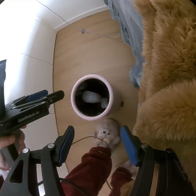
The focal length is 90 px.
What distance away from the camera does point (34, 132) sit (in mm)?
476

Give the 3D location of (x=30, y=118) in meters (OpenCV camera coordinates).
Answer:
(-0.089, 0.025, 0.096)

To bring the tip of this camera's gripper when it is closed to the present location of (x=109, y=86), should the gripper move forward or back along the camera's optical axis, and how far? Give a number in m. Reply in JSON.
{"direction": "forward", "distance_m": 0.191}

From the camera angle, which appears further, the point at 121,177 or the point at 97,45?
the point at 97,45

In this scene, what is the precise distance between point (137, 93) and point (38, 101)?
475mm

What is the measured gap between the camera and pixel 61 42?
0.725 m

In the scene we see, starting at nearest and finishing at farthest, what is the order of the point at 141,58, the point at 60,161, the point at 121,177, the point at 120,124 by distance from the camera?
the point at 60,161 < the point at 141,58 < the point at 121,177 < the point at 120,124

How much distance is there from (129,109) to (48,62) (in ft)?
2.410

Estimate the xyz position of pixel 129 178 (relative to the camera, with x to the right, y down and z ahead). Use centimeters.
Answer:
(16.8, 41.5, 32.2)

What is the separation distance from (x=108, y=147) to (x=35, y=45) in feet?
2.912

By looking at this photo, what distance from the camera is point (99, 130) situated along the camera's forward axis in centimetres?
48.8

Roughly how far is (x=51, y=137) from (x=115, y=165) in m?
0.508

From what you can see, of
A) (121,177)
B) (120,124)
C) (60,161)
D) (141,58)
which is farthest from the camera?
(120,124)

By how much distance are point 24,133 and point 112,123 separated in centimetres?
53.9

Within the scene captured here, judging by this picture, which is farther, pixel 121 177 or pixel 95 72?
pixel 95 72

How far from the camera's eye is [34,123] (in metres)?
0.493

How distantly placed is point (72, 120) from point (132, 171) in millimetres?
523

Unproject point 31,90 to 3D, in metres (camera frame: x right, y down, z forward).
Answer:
(-0.447, -0.058, 0.514)

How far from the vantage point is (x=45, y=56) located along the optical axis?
649mm

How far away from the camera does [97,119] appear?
32.7cm

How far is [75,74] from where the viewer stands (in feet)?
2.094

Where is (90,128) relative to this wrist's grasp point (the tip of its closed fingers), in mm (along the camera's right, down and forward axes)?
(-46, 149, 454)

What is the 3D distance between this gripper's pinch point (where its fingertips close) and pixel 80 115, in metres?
0.240

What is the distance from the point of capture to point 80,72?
0.623 meters

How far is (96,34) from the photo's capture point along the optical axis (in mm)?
596

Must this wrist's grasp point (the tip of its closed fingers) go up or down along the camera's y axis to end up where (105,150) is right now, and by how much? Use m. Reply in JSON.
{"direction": "down", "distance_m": 0.222}
